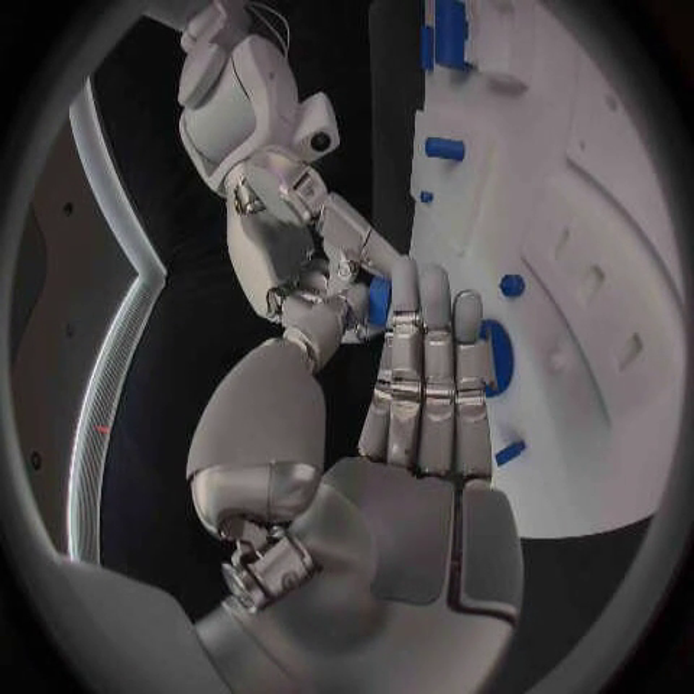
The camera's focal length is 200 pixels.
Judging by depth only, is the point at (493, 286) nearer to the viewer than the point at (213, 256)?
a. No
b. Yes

b. Yes

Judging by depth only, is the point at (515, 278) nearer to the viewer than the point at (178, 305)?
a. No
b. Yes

b. Yes

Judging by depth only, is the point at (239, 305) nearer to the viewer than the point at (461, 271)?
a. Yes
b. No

b. No

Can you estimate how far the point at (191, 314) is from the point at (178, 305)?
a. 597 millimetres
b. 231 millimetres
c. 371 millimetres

b. 231 millimetres

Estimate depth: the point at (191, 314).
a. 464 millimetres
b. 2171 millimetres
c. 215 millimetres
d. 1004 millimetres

d. 1004 millimetres

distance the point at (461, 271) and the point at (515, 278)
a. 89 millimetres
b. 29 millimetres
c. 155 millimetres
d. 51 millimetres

a. 89 millimetres

